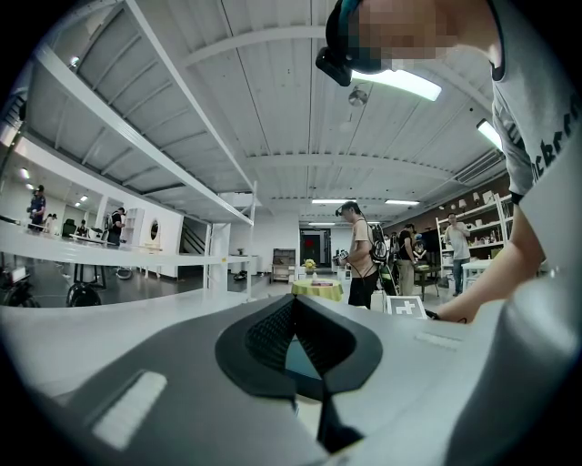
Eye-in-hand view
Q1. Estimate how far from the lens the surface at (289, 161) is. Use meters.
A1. Somewhere near 2.373 meters.

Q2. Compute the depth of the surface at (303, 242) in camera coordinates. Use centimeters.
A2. 580.3 centimeters or so.

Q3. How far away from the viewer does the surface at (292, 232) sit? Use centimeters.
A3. The surface at (292, 232) sits about 510.0 centimeters away.

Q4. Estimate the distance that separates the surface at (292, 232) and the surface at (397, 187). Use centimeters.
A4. Roughly 375.5 centimeters in a straight line.

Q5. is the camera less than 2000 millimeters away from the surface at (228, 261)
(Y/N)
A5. Y.

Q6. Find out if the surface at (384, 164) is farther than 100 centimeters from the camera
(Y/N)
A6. Y.

